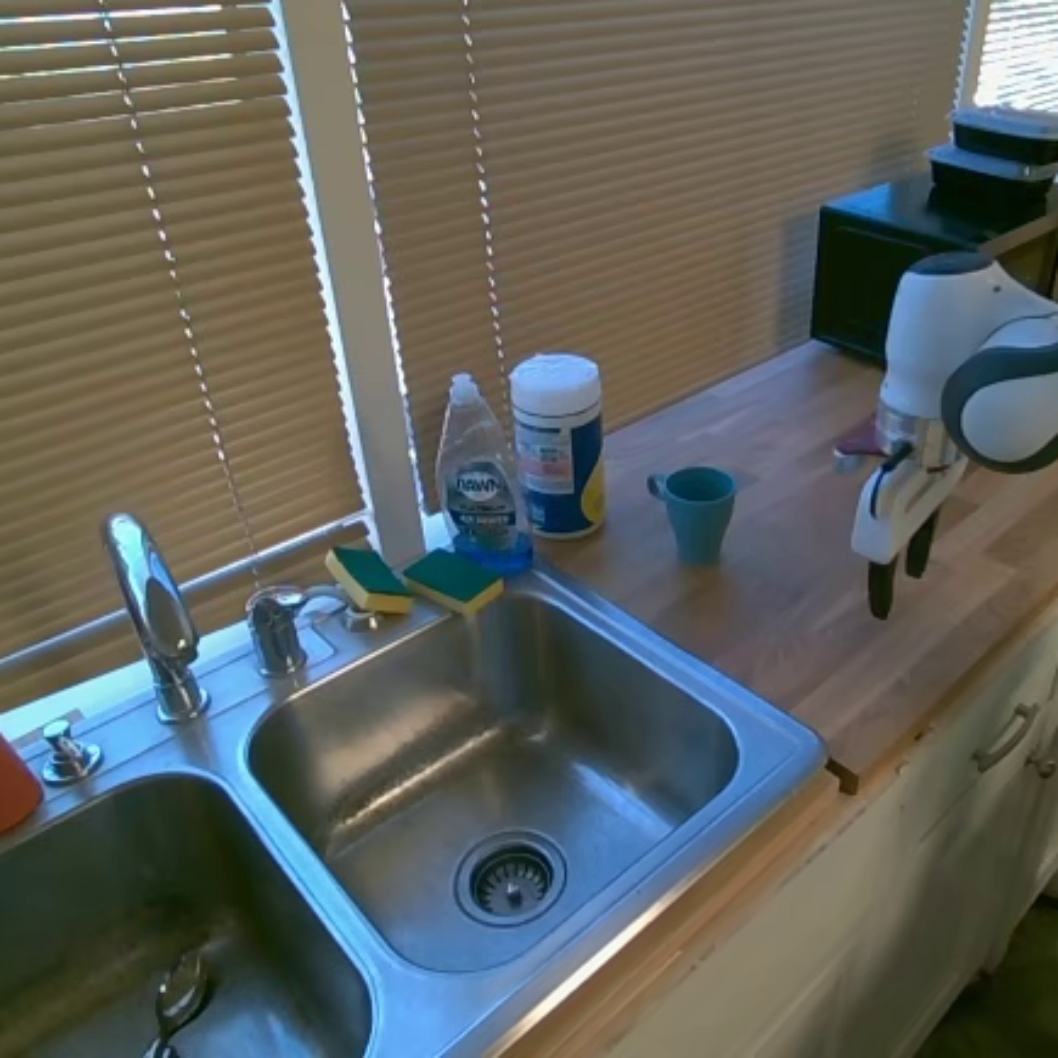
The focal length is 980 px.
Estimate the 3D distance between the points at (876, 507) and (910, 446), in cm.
6.5
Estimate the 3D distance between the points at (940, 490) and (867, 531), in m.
0.124
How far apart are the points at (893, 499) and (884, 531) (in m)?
0.030
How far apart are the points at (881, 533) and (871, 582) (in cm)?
10.1
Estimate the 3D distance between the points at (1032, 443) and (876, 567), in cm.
24.2
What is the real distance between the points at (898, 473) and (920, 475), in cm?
2.8
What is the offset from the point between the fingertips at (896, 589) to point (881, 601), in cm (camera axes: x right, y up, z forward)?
-2.6, -0.6, -4.5
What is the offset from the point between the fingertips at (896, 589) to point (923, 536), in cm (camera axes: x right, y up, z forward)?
2.8, 5.4, 0.3
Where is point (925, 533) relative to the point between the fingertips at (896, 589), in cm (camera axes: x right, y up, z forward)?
3.0, 5.7, 0.0
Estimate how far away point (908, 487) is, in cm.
85.8
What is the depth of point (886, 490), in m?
0.847
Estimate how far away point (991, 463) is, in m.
0.750
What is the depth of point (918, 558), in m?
1.012
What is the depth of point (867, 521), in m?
0.861
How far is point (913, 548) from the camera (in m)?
1.010
